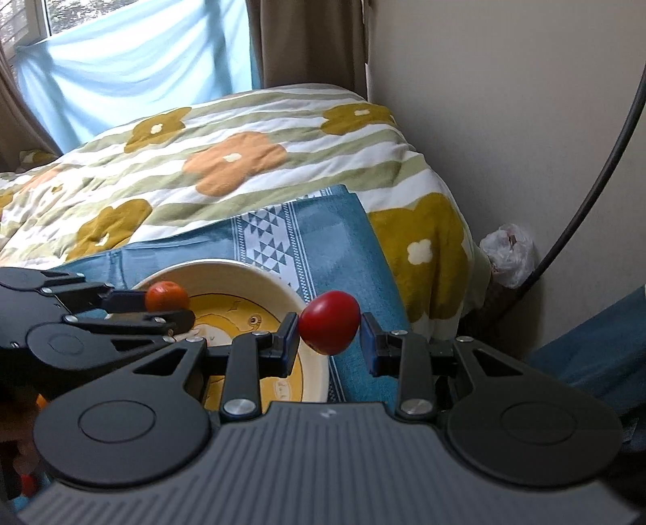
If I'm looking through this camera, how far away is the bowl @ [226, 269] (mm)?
250 millimetres
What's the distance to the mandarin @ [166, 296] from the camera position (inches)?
7.8 inches
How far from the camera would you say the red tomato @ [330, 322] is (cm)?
13.3 centimetres
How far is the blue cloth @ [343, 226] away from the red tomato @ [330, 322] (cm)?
18.7 centimetres
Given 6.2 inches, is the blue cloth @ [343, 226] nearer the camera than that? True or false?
False
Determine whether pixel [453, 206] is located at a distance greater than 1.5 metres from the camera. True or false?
False
